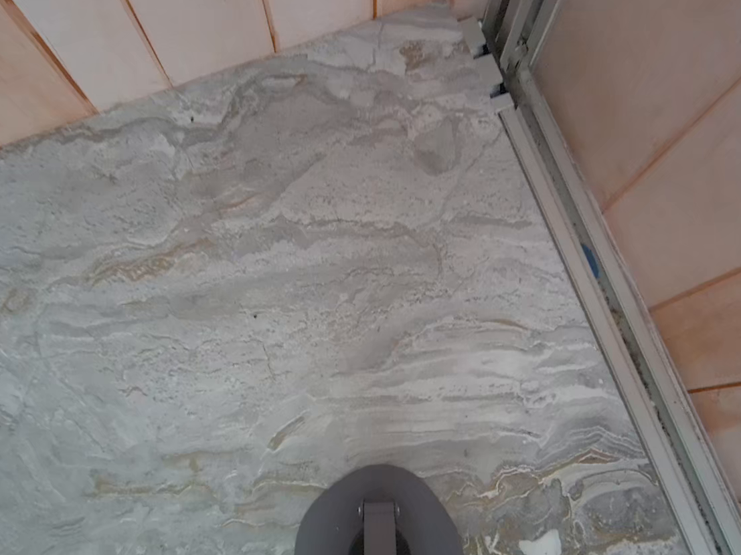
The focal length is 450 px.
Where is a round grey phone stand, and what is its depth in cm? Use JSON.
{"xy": [377, 539], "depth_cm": 22.7}
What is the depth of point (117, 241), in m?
0.268
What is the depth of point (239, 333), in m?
0.257
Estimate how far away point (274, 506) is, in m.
0.239
